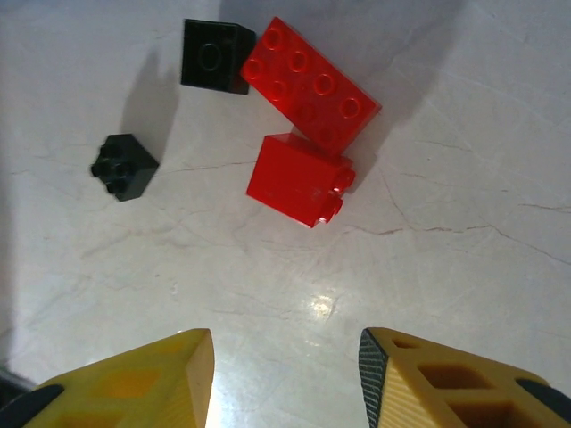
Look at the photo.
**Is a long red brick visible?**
Yes

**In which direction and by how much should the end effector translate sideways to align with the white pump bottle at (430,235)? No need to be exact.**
I'd need a view that shows the white pump bottle, and this one doesn't.

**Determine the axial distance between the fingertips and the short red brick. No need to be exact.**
0.08 m from the fingertips.

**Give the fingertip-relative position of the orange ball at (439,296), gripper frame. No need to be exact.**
I can't find the orange ball in this picture.

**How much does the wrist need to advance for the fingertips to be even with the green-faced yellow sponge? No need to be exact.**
This image doesn't seem to have a green-faced yellow sponge in it.

